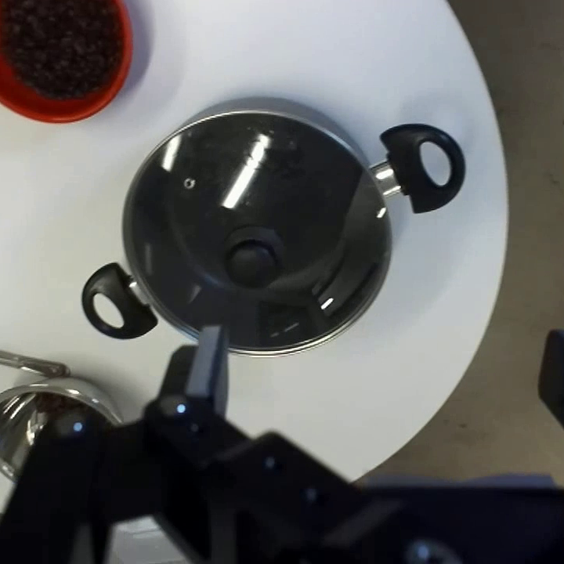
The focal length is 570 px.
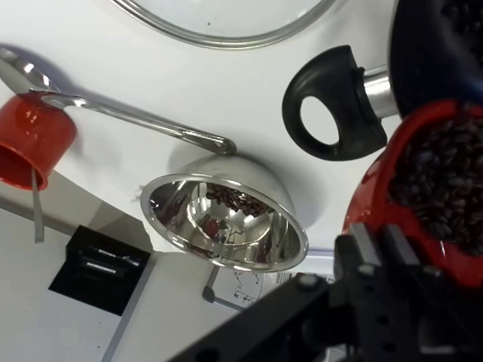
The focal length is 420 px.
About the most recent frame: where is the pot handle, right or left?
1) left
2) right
2)
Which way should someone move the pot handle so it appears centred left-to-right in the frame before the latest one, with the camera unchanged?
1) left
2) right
2)
